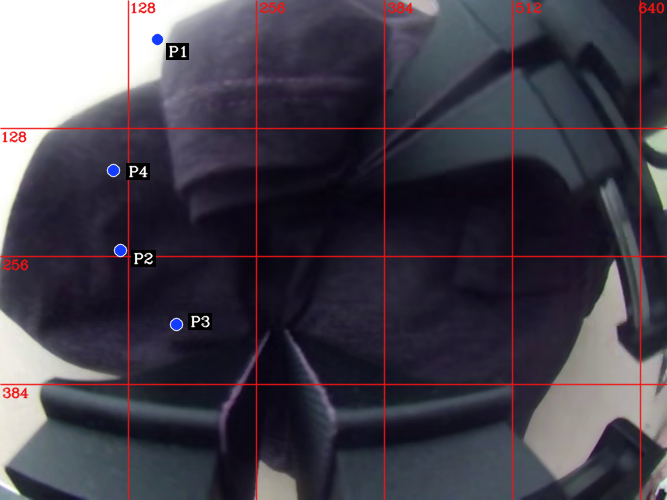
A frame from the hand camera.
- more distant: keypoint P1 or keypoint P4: keypoint P1
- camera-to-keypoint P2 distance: 90mm
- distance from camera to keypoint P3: 92mm
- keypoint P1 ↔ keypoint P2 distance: 104mm
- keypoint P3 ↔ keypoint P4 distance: 58mm
